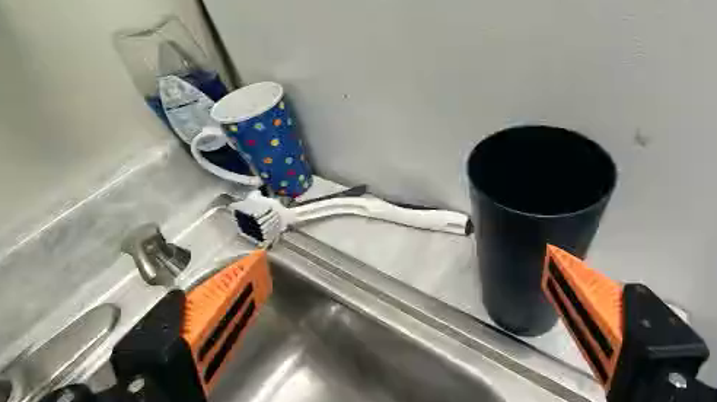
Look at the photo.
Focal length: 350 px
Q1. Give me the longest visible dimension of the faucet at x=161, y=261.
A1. About 0.070 m

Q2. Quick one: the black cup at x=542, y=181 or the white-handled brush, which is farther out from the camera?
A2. The white-handled brush

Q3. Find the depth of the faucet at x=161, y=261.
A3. About 0.412 m

